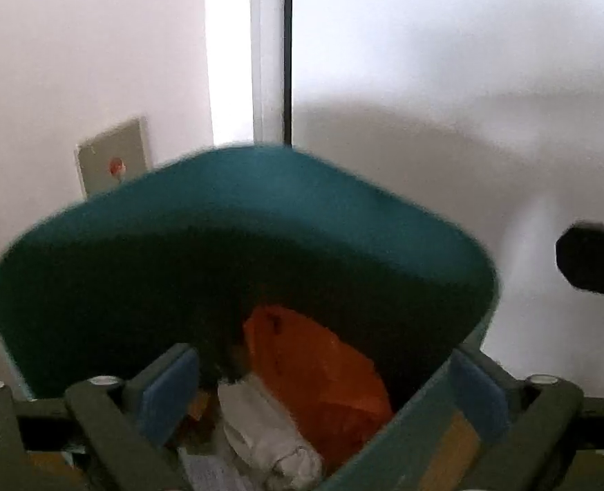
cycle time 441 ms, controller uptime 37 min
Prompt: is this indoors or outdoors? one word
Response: Indoors

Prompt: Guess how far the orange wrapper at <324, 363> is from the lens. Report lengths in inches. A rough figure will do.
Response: It's 15 inches away.

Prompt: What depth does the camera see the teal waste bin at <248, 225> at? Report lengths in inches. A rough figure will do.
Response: 15 inches from the camera.

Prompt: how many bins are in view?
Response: just one

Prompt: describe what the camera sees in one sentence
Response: A gripper's two fingers are in front of an open teal bin holding a crumpled orange item and some white trash, with a pale wall and a wall plate behind it.

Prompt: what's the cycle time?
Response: The cycle time is 441 ms.

